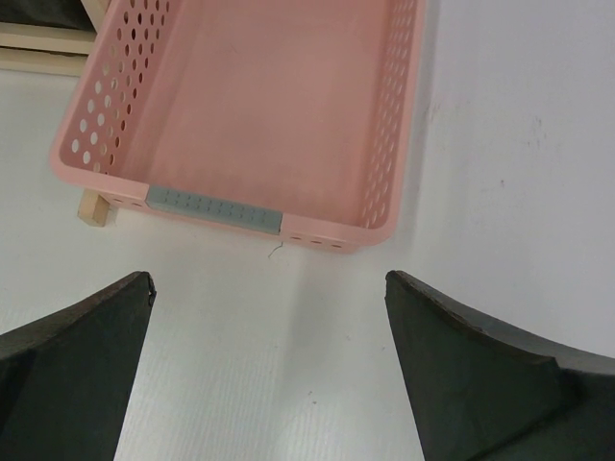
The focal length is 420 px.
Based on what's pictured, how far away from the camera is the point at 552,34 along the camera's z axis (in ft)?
1.332

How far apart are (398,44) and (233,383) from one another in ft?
0.911

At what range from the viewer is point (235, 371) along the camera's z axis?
0.288 metres

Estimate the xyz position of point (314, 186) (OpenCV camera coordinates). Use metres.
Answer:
(0.005, -0.035, 0.333)

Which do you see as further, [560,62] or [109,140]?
[560,62]

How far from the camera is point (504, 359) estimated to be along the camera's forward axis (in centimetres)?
7.8

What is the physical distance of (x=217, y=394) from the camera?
0.924 ft

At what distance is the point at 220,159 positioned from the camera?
1.086 feet

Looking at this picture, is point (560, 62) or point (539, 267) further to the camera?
point (560, 62)

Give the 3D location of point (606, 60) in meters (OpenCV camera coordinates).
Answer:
(0.272, -0.156, 0.403)

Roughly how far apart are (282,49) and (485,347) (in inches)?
13.52

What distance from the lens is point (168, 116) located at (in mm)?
338

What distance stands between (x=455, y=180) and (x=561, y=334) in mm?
138

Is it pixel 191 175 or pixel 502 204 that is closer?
pixel 191 175

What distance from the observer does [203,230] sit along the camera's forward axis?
1.031 ft

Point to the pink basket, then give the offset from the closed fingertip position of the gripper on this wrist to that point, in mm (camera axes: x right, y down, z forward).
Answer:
[101,115], offset (-128, -97, 128)

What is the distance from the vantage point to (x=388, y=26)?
37.8cm

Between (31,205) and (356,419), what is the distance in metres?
0.291
